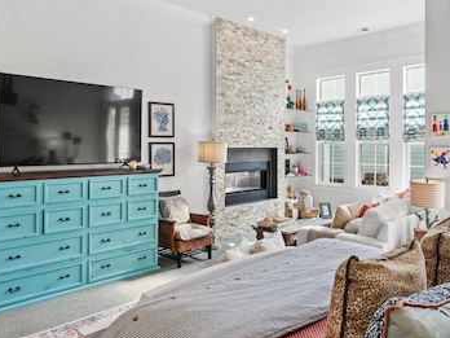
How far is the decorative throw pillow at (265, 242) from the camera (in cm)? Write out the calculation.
Endpoints: (249, 250), (284, 243)
Actual size ≈ 28.0 cm
Size in pixels = √((284 - 249)² + (250 - 243)²) = 36 px
Focal length ≈ 400 px
Depth = focal length × actual size / size in pixels = 400 × 28.0 / 36 = 311.1 cm
